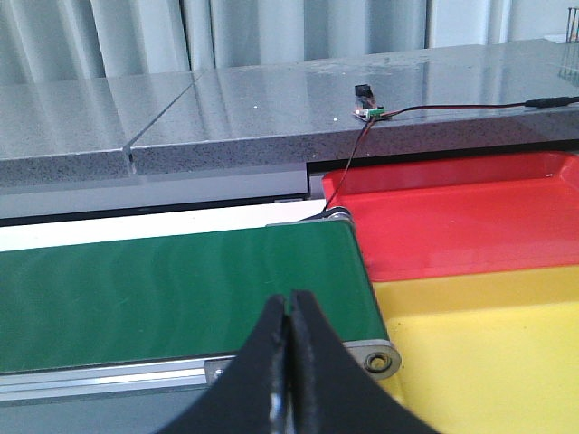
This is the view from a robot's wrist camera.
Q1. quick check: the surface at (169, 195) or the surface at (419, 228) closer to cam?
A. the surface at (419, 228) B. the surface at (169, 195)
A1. A

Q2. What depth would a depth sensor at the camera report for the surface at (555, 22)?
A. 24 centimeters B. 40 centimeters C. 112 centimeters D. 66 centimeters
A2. C

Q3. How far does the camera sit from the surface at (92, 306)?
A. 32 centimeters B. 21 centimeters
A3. A

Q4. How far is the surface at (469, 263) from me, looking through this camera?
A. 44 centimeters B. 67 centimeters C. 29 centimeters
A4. A

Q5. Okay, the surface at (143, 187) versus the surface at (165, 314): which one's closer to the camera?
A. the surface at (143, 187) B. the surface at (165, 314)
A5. B

